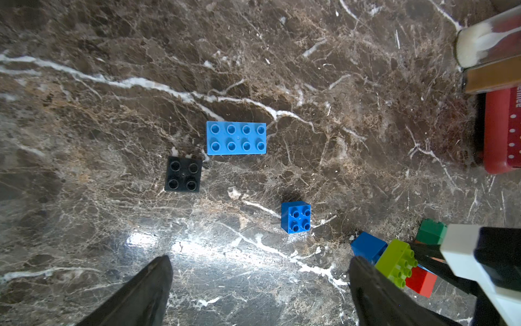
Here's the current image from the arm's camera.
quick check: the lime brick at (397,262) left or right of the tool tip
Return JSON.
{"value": "right"}

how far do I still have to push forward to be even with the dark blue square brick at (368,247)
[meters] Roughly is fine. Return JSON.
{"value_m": 0.12}

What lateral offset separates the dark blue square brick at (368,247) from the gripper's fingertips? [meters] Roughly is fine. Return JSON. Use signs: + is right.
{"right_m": 0.16}

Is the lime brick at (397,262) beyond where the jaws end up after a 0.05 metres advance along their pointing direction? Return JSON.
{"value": true}

